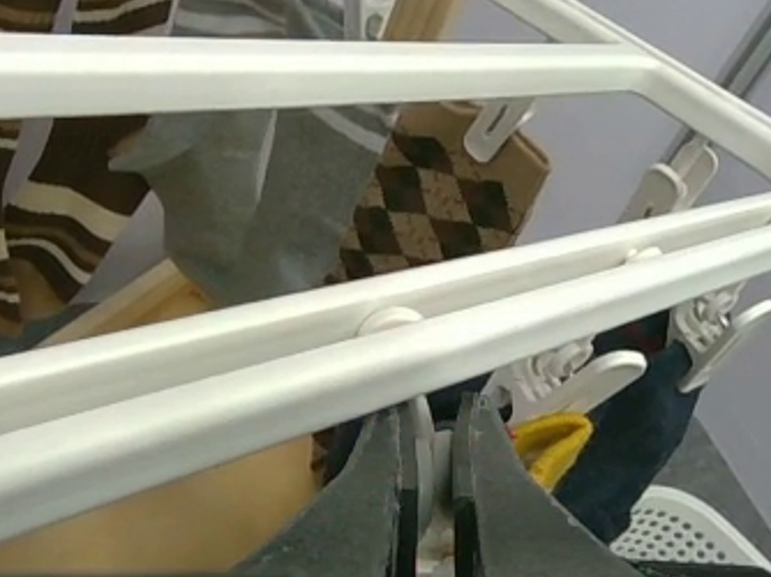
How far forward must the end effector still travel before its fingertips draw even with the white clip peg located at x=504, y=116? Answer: 19 centimetres more.
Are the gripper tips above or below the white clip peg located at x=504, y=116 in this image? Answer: In the image, the gripper tips are below the white clip peg located at x=504, y=116.
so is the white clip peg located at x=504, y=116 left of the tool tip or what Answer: No.
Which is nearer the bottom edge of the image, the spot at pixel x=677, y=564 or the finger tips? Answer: The spot at pixel x=677, y=564 is closer to the bottom edge than the finger tips.
